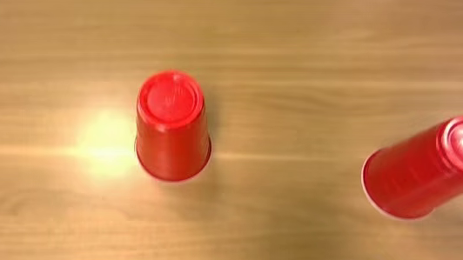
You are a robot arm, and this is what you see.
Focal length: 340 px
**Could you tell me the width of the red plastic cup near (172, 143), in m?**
Approximately 0.069 m

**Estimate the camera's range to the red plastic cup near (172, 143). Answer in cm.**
Approximately 33.0 cm

